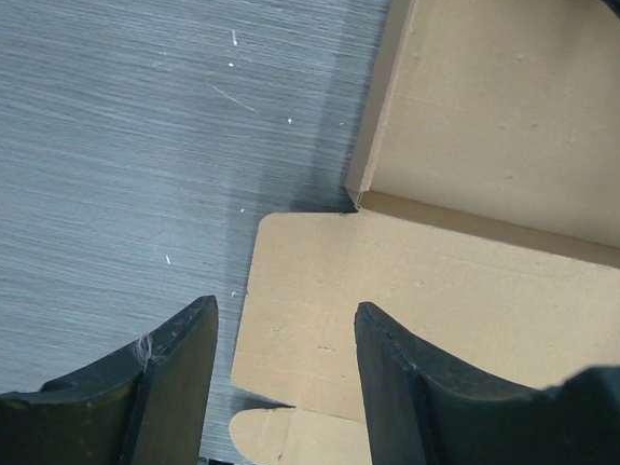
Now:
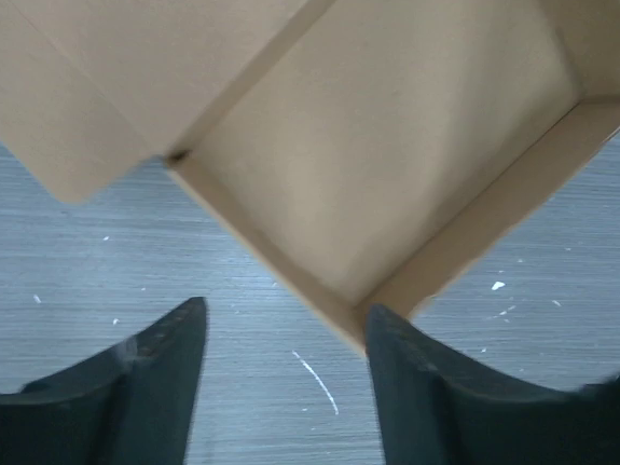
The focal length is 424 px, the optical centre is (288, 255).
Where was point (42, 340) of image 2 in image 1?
[163, 301]
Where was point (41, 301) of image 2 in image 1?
[170, 262]
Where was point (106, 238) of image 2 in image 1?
[242, 210]
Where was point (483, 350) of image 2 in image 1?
hidden
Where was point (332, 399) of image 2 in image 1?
hidden
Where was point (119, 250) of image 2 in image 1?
[250, 224]
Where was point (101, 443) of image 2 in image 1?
on the gripper
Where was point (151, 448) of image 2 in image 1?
on the gripper
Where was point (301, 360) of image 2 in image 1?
hidden
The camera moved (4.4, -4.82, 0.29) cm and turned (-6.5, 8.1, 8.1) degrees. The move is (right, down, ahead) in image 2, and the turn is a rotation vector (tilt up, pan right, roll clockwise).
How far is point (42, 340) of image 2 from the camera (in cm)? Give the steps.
Match in image 1: (163, 301)
Lens distortion: small
With the camera's turn undone = (163, 301) rotated by (6.5, -8.1, -8.1) degrees = (101, 276)
Parallax in y = 276 - 340 = -64 px
Pixels from centre = 276 - 255 = 21 px
Depth = (focal length * move down - pixels from centre * move ahead) / parallax = (424 * (-4.82) - 21 * 0.29) / (-64) = (-2043.68 - 6.09) / (-64) = -2049.77 / (-64) = 32.0 cm
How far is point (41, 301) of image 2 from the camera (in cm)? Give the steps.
Match in image 1: (170, 262)
Lens distortion: small
With the camera's turn undone = (170, 262) rotated by (6.5, -8.1, -8.1) degrees = (101, 235)
Parallax in y = 235 - 301 = -66 px
Pixels from centre = 235 - 255 = -20 px
Depth = (focal length * move down - pixels from centre * move ahead) / parallax = (424 * (-4.82) - (-20) * 0.29) / (-66) = (-2043.68 - (-5.8)) / (-66) = -2037.88 / (-66) = 30.9 cm
